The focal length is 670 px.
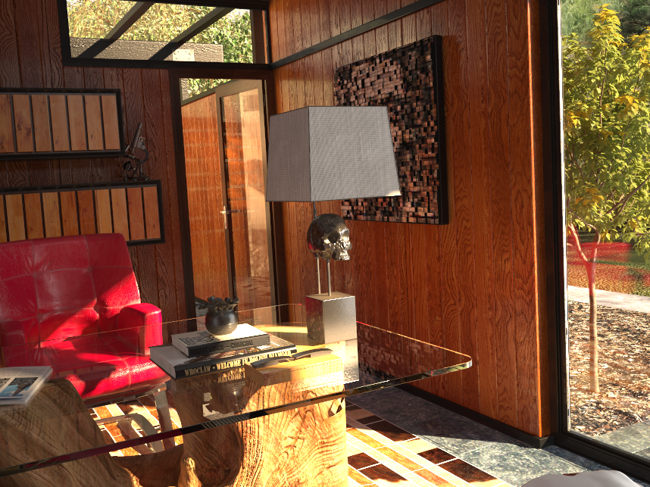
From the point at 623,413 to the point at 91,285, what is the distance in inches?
91.3

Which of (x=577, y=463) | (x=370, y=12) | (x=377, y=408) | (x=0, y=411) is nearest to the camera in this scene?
(x=0, y=411)

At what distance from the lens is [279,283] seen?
4809 mm

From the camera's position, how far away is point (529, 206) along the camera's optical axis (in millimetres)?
2731

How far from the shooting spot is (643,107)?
233 cm

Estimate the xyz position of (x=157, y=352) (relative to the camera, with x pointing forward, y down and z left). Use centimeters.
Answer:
(198, 32, 49)

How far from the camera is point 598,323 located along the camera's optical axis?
2589mm

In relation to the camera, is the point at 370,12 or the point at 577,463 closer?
the point at 577,463

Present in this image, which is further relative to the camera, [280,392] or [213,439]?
[213,439]

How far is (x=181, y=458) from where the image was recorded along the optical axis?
222 cm

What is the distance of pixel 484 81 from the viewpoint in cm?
288

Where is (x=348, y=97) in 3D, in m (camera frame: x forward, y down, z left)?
(3.72, -0.81, -0.13)

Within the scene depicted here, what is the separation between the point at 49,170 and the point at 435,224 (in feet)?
7.76

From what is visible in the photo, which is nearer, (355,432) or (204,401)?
(204,401)

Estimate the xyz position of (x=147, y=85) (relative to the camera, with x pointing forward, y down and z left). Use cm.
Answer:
(428, -101, 114)

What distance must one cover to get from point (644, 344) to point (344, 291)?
6.47 feet

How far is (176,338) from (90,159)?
2491 mm

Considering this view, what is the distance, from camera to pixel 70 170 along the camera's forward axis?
4.08 metres

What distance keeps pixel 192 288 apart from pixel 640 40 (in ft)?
10.2

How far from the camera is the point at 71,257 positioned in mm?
3113

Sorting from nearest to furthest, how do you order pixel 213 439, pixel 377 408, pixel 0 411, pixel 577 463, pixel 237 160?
pixel 0 411 < pixel 213 439 < pixel 577 463 < pixel 377 408 < pixel 237 160

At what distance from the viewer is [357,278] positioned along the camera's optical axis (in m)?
3.95

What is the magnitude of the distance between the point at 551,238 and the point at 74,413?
193 cm
